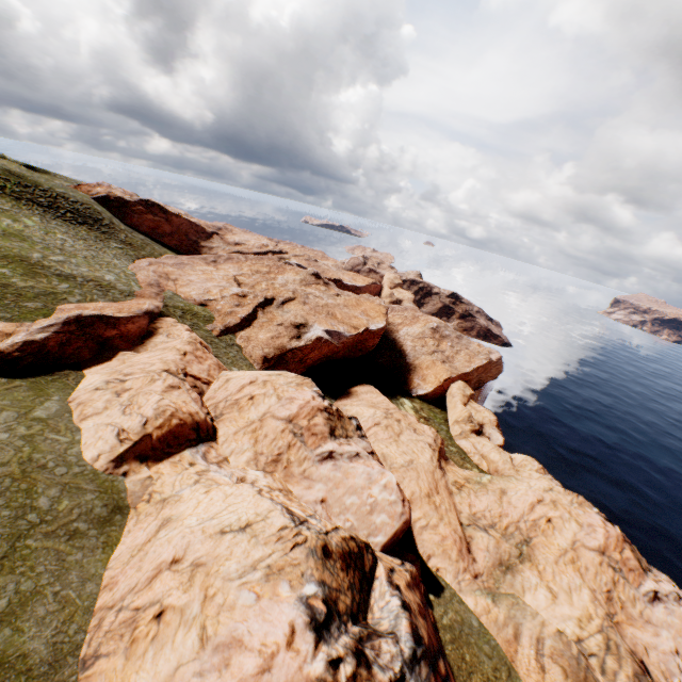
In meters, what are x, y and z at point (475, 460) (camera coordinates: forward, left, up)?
(42.56, -16.83, -14.96)

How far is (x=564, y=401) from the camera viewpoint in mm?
71438

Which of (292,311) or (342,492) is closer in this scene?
(342,492)

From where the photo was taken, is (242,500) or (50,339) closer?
(242,500)

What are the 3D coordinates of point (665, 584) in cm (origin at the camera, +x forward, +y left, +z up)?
(2522, -2400, -1801)

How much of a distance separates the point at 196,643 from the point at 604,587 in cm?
2840

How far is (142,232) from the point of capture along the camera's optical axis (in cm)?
6406

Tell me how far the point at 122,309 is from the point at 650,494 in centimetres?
7165

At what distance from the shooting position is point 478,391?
65.6 meters

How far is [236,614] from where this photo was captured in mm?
10703

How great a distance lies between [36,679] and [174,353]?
20376 millimetres

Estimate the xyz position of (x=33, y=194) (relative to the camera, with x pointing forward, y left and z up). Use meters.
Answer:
(47.69, 42.99, 20.49)

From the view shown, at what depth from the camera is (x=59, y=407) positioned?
68.1 feet

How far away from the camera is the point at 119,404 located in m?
21.5

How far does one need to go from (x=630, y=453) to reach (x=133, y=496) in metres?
73.6

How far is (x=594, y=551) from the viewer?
25.7 m

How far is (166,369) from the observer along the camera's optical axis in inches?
1006

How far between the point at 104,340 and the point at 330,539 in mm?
25164

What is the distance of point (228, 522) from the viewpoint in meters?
13.5

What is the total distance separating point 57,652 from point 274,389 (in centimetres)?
1692

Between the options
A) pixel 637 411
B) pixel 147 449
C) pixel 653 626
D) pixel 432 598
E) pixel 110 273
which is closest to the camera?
pixel 147 449

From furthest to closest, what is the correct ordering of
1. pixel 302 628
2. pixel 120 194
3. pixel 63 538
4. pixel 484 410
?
pixel 120 194, pixel 484 410, pixel 63 538, pixel 302 628

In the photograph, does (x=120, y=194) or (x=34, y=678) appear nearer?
(x=34, y=678)
